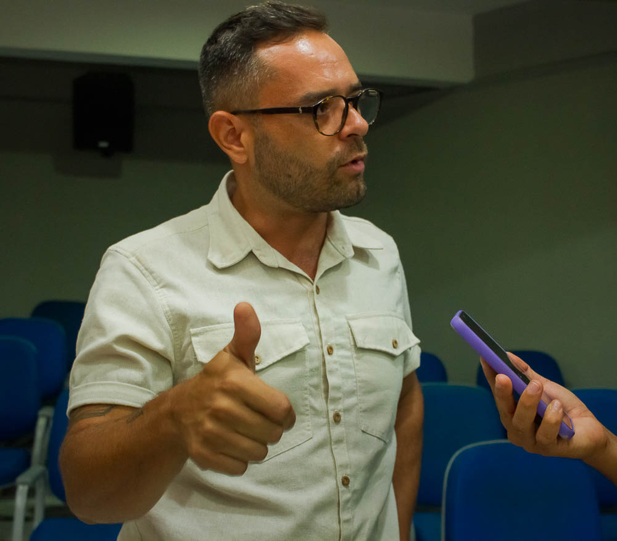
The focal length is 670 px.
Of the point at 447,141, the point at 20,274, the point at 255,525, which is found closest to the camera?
the point at 255,525

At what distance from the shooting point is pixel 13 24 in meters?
3.69

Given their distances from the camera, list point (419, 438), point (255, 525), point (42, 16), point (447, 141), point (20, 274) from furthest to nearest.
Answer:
1. point (20, 274)
2. point (447, 141)
3. point (42, 16)
4. point (419, 438)
5. point (255, 525)

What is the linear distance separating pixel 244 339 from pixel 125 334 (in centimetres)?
37

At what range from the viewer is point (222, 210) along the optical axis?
4.42 ft

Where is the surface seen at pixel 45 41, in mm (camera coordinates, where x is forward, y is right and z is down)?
(3717, -1457, -1267)

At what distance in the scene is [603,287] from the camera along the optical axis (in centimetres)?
367

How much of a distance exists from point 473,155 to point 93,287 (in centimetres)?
365

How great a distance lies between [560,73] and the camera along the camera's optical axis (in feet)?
12.7

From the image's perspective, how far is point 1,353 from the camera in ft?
10.5

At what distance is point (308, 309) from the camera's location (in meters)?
1.29

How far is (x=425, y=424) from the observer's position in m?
2.66

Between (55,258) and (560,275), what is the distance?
425 centimetres

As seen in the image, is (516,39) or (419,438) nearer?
(419,438)

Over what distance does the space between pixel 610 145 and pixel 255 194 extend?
290 cm

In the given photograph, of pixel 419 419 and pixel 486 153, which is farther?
pixel 486 153

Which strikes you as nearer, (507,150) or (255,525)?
(255,525)

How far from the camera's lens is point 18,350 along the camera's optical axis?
126 inches

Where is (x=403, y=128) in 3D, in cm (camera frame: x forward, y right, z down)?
(519, 74, -110)

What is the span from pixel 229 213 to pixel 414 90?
13.5 ft

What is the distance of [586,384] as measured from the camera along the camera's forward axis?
3744mm

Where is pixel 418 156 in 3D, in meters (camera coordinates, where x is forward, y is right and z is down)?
(5.00, 0.81, -0.84)

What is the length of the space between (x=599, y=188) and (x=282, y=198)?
2.91 metres
